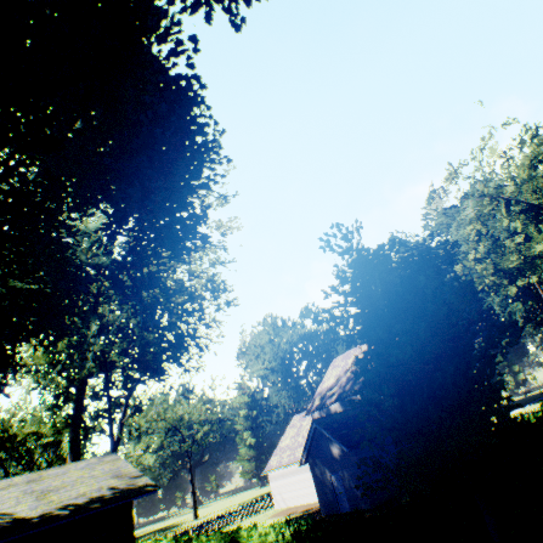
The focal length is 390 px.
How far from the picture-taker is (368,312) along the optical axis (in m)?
10.5

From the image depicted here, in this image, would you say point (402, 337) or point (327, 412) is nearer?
point (402, 337)

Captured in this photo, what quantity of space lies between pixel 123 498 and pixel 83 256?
33.1 feet

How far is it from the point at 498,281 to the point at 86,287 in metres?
61.2

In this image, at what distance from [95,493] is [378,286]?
13458 millimetres

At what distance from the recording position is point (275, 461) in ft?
141

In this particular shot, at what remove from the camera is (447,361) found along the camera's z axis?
27.1 feet

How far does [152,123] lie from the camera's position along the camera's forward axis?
40.4 ft

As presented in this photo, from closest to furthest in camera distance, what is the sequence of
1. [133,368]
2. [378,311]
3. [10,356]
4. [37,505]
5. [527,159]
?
[378,311], [37,505], [10,356], [527,159], [133,368]

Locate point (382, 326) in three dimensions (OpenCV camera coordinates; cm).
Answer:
(285, 137, 982)

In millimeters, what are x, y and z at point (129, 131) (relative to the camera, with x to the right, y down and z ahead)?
(-4186, -4200, 11778)

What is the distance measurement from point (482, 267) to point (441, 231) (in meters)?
13.1

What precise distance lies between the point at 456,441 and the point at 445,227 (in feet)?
232

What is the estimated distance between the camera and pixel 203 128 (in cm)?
1639

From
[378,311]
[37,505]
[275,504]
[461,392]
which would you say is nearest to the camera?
[461,392]

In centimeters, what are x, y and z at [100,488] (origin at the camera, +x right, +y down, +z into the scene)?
(-627, 803, 1630)

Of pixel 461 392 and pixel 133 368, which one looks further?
pixel 133 368

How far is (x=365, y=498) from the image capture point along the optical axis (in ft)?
81.3

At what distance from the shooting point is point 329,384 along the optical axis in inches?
1488

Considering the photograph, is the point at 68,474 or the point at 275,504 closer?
the point at 68,474

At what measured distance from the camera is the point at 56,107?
12.6 metres

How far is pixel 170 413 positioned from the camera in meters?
74.7

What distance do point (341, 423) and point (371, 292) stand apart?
2088cm
